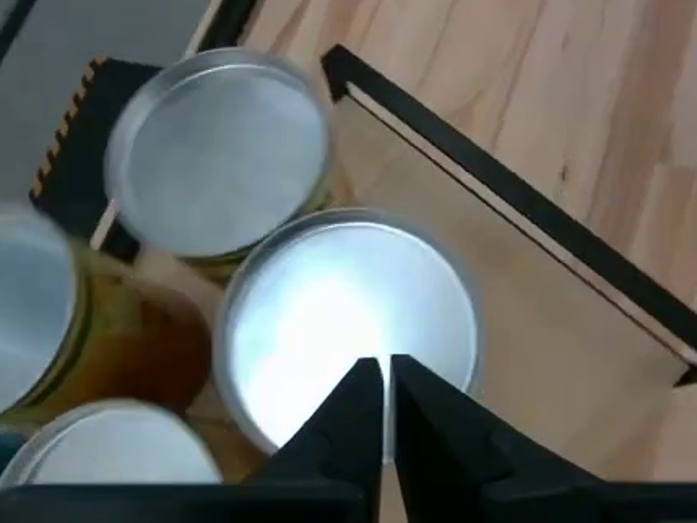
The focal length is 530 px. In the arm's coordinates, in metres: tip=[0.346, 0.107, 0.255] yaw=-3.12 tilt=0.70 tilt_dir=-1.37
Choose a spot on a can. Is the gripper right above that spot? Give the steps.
Can: at (23, 332)
Going straight down, the gripper lands at: (410, 442)
Offset right in the image ≈ -0.105 m
Offset up in the image ≈ 0.020 m
Image right, in the arm's axes = (cos(yaw), sin(yaw)) = (cos(-3.12), sin(-3.12)) = (-1.000, -0.022)
Image up, in the arm's axes = (-sin(yaw), cos(yaw)) = (0.022, -1.000)
Move = offset right · image right + offset up · image up = -0.105 · (-1.000, -0.022) + 0.020 · (0.022, -1.000) = (0.105, -0.018) m
Target = tip + move = (0.346, 0.107) + (0.105, -0.018) = (0.451, 0.089) m
Length of the move = √(0.105² + (-0.018)²) = 0.107 m
Lined up (within 0.02 m)? 0.107 ≥ 0.02, so no
